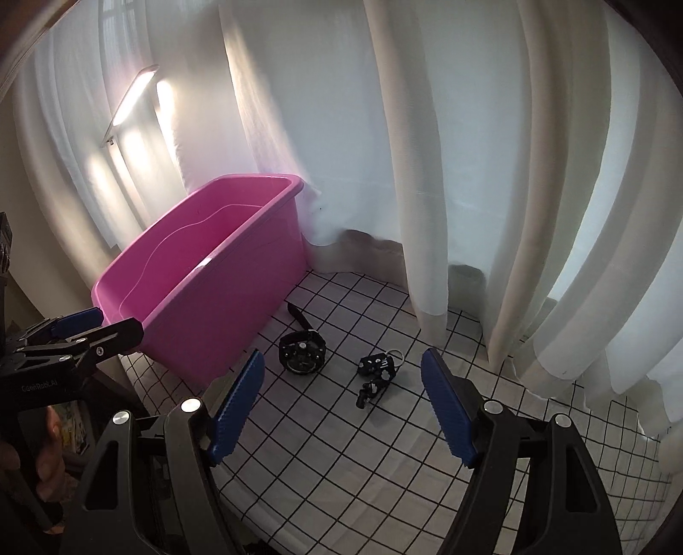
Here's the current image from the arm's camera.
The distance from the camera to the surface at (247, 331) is 39.9 centimeters.
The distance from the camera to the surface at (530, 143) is 16.3 centimeters.
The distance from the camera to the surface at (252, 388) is 9.7 centimeters.
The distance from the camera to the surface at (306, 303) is 45.8 centimeters.
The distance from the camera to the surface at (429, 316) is 33.1 centimeters.
